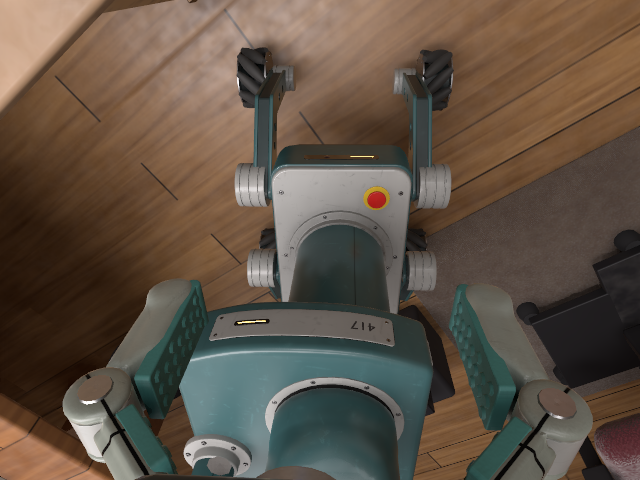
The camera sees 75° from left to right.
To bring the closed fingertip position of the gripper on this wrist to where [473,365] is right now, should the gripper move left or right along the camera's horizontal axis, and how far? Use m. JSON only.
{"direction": "right", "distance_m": 0.034}

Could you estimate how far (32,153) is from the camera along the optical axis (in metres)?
1.239

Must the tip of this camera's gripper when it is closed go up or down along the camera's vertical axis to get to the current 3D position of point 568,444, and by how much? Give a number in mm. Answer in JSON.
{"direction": "down", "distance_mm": 20}

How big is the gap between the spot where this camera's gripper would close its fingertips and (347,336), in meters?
0.344

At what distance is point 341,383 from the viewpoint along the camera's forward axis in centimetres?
45.7

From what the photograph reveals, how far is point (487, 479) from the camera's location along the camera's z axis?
0.228 feet

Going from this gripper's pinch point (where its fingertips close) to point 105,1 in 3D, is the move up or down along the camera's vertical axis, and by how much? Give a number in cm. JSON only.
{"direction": "up", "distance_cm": 22.3}

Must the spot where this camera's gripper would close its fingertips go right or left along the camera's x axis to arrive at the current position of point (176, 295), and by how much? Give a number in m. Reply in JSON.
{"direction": "left", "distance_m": 0.039}

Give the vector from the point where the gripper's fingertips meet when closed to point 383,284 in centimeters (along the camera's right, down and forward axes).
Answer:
(10.3, 5.6, 56.5)

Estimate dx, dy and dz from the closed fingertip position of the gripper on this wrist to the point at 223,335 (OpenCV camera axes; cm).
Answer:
(-11.0, 8.9, 34.5)

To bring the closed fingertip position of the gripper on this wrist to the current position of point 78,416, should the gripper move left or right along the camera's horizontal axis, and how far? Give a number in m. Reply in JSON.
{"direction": "left", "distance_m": 0.049}

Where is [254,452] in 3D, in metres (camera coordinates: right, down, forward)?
(-0.086, 0.279, 0.545)

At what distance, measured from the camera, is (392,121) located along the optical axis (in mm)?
1136

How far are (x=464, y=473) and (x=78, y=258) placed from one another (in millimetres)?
2017

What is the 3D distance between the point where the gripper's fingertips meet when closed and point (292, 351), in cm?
33.6

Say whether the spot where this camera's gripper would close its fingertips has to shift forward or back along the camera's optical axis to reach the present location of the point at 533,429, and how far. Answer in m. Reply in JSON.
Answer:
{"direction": "back", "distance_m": 0.042}

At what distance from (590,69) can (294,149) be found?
2.648ft

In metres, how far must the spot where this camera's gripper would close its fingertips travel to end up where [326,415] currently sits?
0.349

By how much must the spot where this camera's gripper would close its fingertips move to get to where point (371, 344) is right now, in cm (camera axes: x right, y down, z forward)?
(5.3, 9.5, 32.8)

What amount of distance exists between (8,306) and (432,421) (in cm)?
180.7
